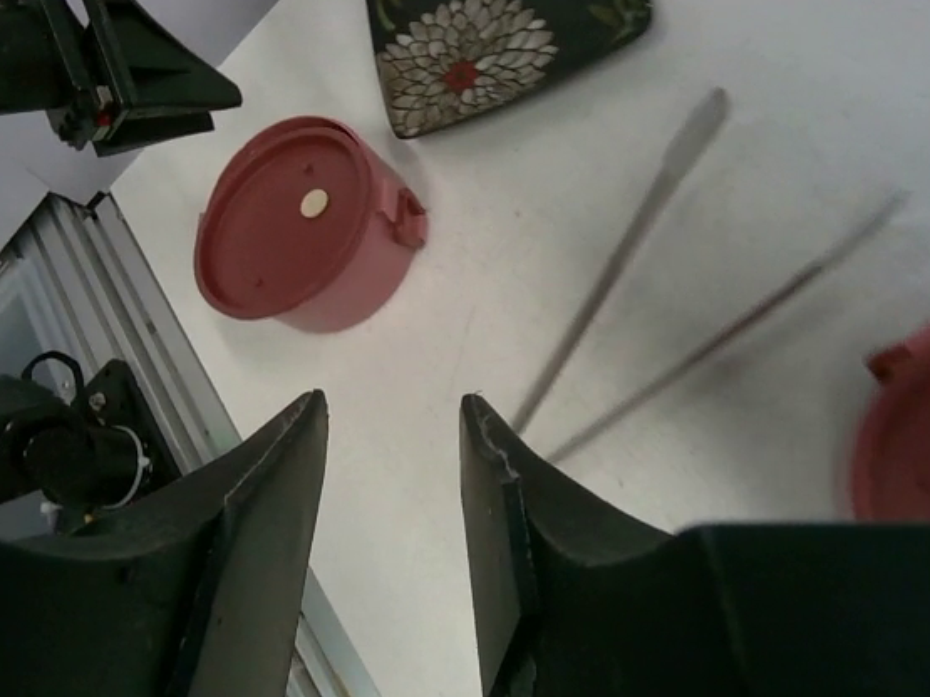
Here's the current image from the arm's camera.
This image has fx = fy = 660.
Query: To remove the lid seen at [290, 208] from the shot by discarding one half, right or left, which half goes?
Result: left
Query: In a horizontally flipped, selfie-style version of this photo, is the lid on the right or left?
Result: right
